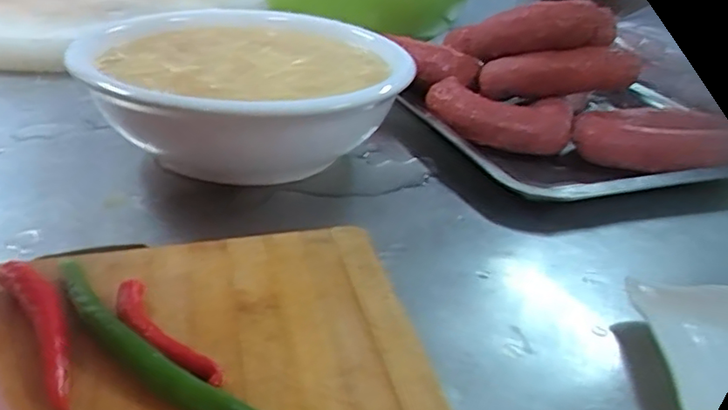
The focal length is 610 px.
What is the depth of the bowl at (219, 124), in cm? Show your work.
Endpoints: (64, 64), (416, 67)
True size ≈ 27.0 cm
Size in the image = sqrt((416 - 64)^2 + (67 - 64)^2) = 352 px
Distance from the camera = focal length * true size / size in the image = 610 * 27.0 / 352 = 46.8 cm
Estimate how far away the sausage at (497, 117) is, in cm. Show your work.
Endpoints: (424, 100), (571, 130)
True size ≈ 12.8 cm
Size in the image = sqrt((571 - 424)^2 + (130 - 100)^2) = 150 px
Distance from the camera = focal length * true size / size in the image = 610 * 12.8 / 150 = 52.1 cm
